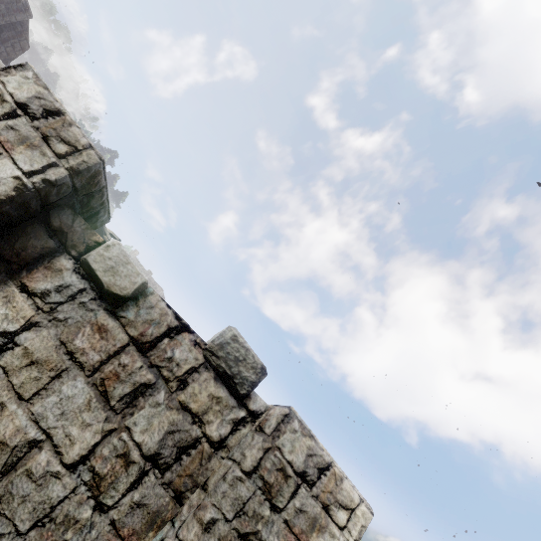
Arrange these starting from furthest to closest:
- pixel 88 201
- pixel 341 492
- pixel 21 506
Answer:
pixel 88 201
pixel 341 492
pixel 21 506

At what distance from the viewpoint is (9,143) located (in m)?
2.80

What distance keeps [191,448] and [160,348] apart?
38.0 inches

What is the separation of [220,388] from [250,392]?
314 millimetres

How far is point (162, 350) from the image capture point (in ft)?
10.1

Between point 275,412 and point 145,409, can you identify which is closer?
point 145,409

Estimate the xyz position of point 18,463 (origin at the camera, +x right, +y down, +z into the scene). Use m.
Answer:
(-1.98, 1.52, 2.37)

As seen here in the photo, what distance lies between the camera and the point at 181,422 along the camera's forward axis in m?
2.92

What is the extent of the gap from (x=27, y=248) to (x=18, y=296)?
48 cm

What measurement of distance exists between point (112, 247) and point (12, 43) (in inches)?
1059

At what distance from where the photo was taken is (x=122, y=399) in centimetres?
280

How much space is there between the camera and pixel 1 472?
91.3 inches

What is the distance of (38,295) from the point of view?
2.82 m

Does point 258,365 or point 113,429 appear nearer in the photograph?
point 113,429

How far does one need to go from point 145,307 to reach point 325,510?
98.6 inches

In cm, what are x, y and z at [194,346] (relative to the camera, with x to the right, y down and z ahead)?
(-79, 78, 320)

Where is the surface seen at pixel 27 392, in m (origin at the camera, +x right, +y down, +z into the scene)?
(-2.04, 1.02, 2.55)

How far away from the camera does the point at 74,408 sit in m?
2.63

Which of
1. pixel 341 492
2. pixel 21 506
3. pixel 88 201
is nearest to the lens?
pixel 21 506

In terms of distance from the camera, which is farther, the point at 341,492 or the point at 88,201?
the point at 88,201

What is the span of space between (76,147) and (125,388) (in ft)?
7.64

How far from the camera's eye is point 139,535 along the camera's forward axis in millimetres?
2511

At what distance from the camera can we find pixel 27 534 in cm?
226
